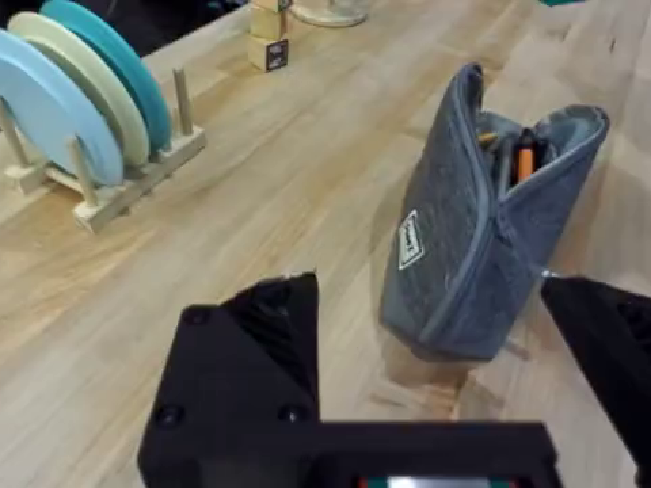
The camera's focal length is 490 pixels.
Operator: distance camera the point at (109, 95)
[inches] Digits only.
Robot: 11.7
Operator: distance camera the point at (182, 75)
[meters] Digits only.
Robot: 0.363
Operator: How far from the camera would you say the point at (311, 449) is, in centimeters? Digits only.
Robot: 9.1
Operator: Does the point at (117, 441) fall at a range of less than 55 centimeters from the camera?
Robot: yes
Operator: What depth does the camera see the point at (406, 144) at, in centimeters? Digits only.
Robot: 45.2
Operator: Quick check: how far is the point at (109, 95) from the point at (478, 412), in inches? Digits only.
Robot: 11.3
